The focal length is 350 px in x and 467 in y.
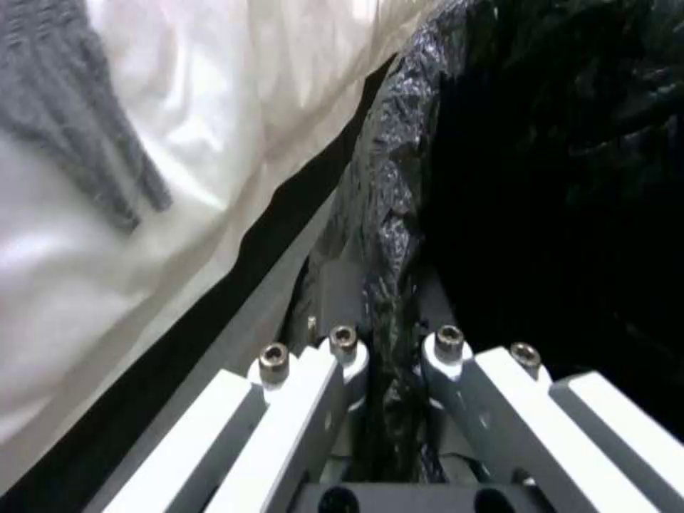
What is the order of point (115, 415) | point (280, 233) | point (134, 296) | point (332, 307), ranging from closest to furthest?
point (332, 307) < point (134, 296) < point (115, 415) < point (280, 233)

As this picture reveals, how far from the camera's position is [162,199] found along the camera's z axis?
0.24 meters

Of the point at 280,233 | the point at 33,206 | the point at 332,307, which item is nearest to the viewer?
the point at 332,307

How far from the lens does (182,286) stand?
0.965ft

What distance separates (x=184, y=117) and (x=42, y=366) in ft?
0.50

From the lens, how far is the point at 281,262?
0.48m

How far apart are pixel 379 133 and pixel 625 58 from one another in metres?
0.13

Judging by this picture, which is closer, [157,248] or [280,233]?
[157,248]

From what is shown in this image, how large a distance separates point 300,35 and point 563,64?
0.907 ft

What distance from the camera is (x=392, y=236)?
10.4cm

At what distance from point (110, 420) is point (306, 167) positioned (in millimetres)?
324

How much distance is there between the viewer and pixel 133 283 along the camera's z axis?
9.78 inches

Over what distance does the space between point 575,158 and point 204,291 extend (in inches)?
11.49

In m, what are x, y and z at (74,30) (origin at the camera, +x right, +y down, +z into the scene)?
(-0.154, -0.097, 0.198)

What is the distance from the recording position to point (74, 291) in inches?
8.54

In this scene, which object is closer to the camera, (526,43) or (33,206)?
(526,43)

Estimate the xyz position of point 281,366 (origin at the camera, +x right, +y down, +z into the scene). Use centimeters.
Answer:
(-1.5, 2.1, 8.6)

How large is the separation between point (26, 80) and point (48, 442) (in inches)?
6.84

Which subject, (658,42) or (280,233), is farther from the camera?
(280,233)

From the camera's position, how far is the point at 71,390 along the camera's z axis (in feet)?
0.76

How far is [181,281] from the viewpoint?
290mm

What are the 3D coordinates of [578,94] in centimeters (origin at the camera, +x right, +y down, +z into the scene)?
(11.5, -5.9, 16.8)

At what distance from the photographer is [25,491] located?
240 mm
